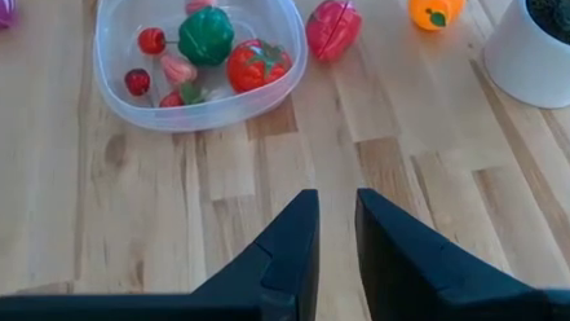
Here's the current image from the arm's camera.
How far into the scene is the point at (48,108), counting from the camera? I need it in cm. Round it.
38cm
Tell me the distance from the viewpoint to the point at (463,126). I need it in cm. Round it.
37cm
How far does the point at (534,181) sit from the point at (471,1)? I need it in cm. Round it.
21cm
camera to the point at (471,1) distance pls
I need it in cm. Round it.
44cm
